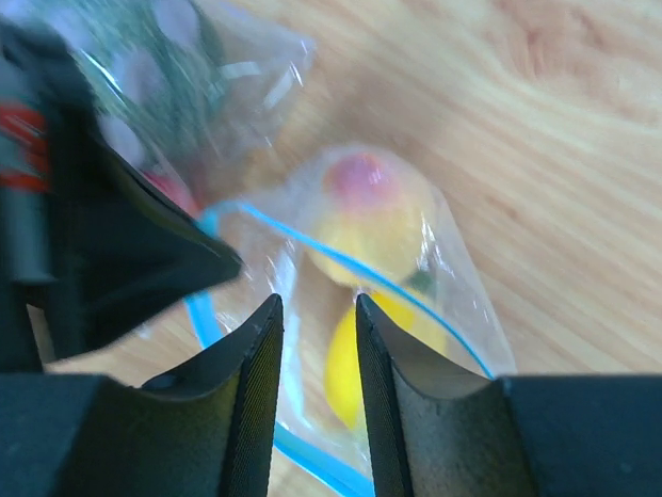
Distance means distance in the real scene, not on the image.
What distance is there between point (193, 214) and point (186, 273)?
Measured point to point, point (193, 214) and point (186, 273) are 86 millimeters apart.

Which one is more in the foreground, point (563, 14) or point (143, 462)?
Out of point (563, 14) and point (143, 462), closest to the camera is point (143, 462).

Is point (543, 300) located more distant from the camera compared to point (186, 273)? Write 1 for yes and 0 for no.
1

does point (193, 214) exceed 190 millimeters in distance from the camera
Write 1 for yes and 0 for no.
1

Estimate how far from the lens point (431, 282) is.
Along the camera's viewing axis, point (431, 282) is 263 millimeters out.

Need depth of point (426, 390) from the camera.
Point (426, 390) lies at roughly 66 millimeters from the camera.

